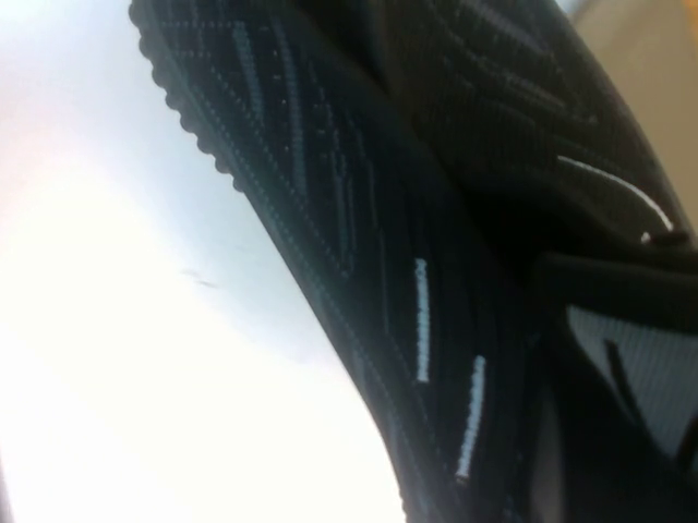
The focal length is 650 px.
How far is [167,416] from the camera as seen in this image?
38.2 cm

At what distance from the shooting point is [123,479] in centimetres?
38.0

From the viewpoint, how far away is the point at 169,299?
15.28 inches

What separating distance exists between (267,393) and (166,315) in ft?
0.25

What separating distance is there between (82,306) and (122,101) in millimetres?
127

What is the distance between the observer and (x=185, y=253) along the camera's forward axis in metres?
0.39

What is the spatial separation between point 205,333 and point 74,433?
0.303 ft

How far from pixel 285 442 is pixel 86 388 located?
119 mm

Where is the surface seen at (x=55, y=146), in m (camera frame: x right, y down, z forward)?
(-0.171, -0.074, 0.398)

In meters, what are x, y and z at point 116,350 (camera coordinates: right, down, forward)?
(-0.130, 0.048, 0.385)

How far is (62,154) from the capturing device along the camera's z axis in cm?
39.8

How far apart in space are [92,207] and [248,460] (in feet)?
0.58

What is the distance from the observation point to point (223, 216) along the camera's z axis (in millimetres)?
396

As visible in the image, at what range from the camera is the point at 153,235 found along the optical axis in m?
0.39

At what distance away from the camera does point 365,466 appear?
1.251 ft

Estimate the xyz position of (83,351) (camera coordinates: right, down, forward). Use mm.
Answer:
(-148, 48, 383)

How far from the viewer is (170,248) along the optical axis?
0.39m

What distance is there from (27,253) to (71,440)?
0.11 m
